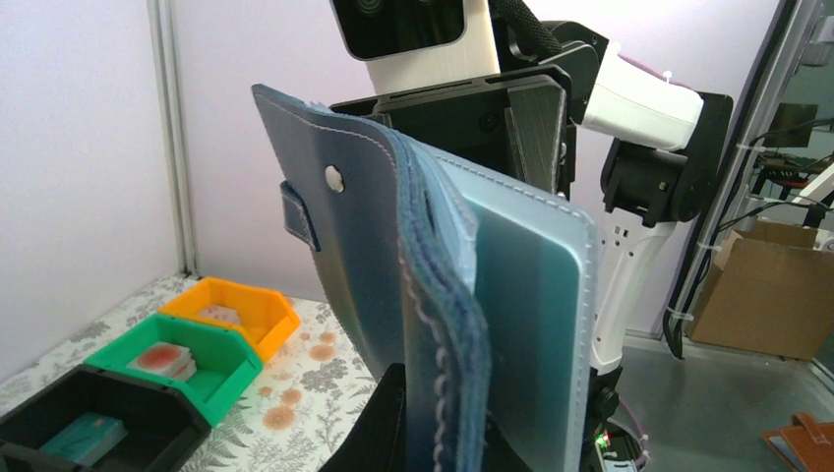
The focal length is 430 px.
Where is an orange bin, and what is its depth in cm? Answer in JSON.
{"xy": [268, 317], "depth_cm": 73.4}
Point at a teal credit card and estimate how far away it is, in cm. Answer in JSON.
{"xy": [93, 433], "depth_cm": 50.7}
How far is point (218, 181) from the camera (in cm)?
86.5
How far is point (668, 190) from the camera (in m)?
0.419
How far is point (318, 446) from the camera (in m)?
0.544
